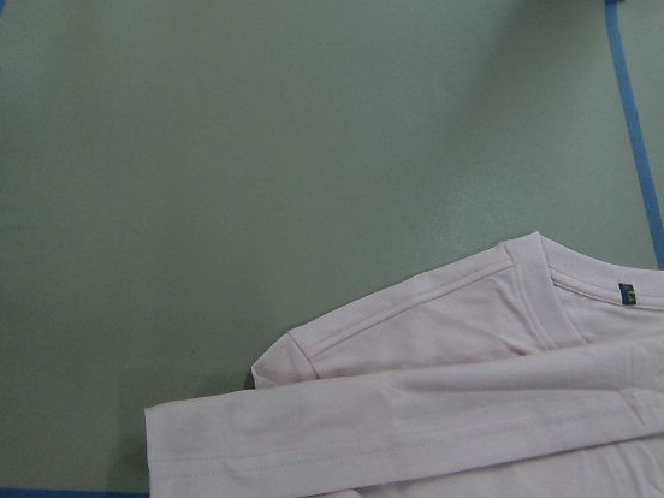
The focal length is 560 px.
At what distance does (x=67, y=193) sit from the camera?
28.1 cm

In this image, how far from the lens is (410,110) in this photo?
0.339 meters

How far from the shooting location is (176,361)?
0.859ft

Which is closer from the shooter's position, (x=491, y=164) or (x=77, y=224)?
(x=77, y=224)

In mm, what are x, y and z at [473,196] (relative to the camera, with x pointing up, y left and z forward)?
(30, -82, 325)

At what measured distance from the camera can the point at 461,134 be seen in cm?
34.0

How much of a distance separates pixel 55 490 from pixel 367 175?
21.4cm

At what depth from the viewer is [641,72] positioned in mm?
386

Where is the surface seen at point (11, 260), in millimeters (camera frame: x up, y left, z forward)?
(-5, 152, 264)

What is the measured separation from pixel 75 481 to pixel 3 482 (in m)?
0.028

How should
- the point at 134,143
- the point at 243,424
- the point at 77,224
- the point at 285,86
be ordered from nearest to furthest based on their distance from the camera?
1. the point at 243,424
2. the point at 77,224
3. the point at 134,143
4. the point at 285,86

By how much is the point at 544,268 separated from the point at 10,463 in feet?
0.909

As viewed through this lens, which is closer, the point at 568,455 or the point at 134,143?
the point at 568,455

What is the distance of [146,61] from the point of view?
31.8cm

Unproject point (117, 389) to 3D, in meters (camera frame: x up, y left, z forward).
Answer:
(-0.063, 0.097, 0.253)

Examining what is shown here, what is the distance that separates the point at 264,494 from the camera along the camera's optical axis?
0.244 m

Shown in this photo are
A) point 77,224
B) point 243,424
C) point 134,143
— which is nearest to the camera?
point 243,424

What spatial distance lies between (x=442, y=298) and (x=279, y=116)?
0.138 m

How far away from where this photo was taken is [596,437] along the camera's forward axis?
28.2 centimetres

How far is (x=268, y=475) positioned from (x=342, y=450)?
0.035 meters

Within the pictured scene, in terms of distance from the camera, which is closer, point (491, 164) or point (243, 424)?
point (243, 424)

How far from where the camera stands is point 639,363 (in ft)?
0.990

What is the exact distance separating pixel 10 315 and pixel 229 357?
0.333 ft
